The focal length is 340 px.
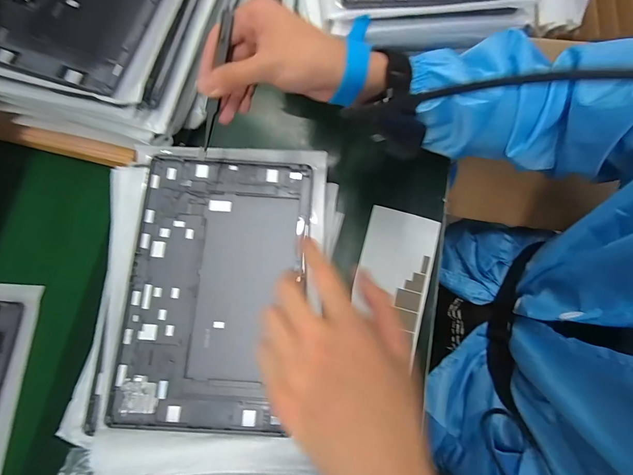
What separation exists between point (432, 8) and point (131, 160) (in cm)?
35.2

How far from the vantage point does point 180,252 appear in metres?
0.332

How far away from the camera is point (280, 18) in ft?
0.879

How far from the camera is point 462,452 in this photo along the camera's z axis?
0.482 meters

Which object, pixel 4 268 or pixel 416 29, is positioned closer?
pixel 416 29

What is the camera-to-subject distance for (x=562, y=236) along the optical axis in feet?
1.150

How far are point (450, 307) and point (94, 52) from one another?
1.765ft

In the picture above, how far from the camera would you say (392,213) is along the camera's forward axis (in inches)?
15.71

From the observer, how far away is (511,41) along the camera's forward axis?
311 millimetres

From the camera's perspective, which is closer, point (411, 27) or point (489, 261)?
point (411, 27)

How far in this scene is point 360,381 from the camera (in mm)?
183

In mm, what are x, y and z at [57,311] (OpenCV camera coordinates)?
(-299, 86, 390)

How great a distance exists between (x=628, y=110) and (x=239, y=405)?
39.4cm

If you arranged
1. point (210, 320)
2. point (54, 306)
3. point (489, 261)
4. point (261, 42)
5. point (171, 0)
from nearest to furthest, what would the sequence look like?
point (261, 42)
point (210, 320)
point (171, 0)
point (54, 306)
point (489, 261)

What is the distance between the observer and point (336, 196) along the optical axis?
0.389 metres

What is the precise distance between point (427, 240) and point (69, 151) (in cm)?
43.9

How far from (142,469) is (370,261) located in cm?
28.6

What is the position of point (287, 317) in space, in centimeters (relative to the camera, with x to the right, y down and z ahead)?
(-1.7, 4.8, 20.2)

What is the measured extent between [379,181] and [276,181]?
0.128 m

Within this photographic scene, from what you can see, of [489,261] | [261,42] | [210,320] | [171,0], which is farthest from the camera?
[489,261]

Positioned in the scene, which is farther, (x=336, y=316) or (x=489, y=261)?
(x=489, y=261)

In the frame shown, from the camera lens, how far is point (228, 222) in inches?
13.42

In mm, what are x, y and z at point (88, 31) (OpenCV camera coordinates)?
(-227, -205, 336)
